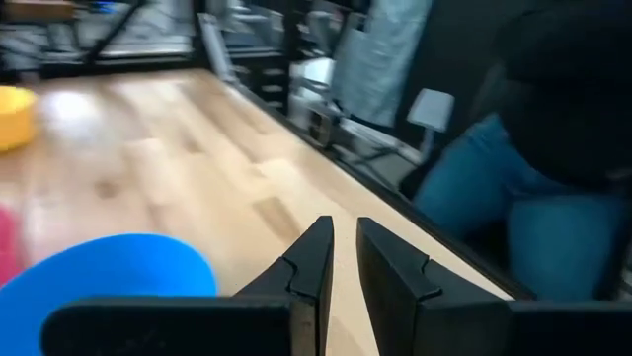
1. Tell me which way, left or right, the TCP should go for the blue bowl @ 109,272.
left
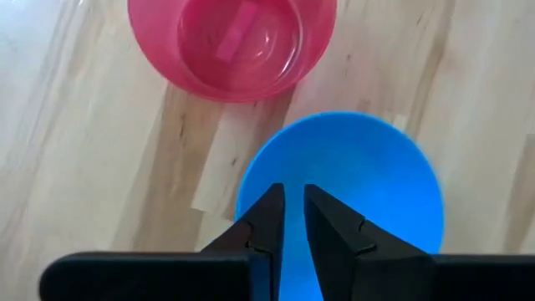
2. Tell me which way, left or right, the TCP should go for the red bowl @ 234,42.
left
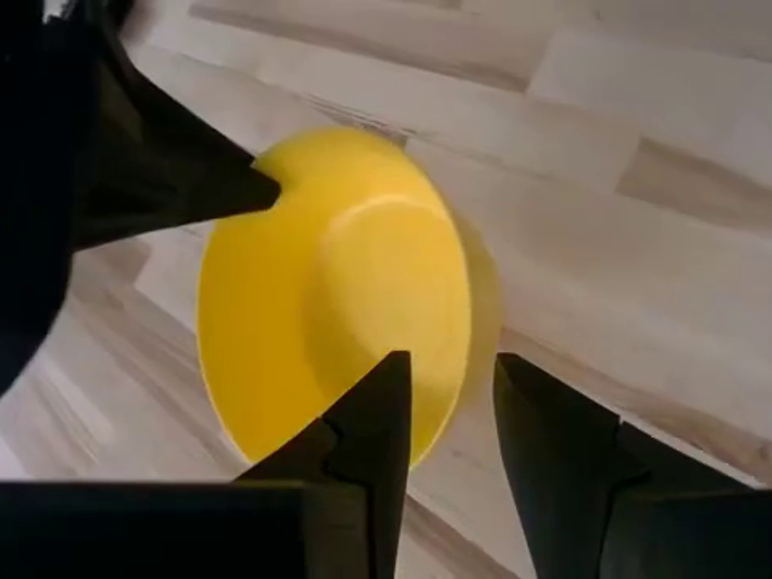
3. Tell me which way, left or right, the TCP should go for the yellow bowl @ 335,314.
left
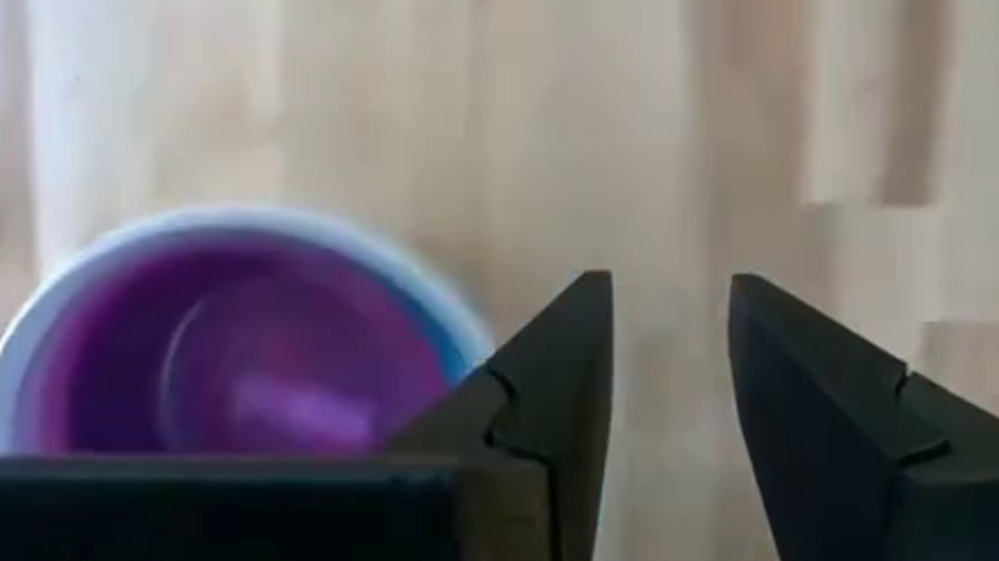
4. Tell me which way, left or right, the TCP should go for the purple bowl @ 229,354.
left
